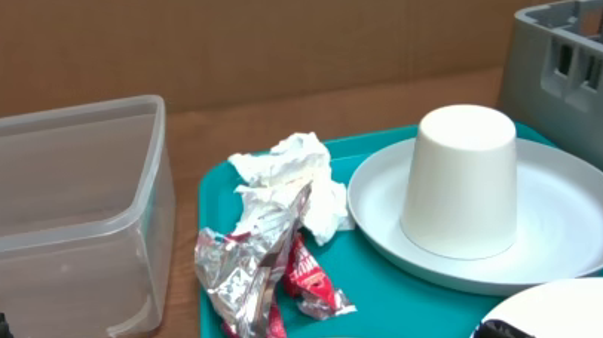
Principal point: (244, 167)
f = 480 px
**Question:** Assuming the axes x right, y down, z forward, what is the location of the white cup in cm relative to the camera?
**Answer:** (13.7, 3.2, 30.8)

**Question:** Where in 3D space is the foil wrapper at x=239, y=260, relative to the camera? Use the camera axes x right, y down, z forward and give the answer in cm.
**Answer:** (-0.2, 5.6, 29.3)

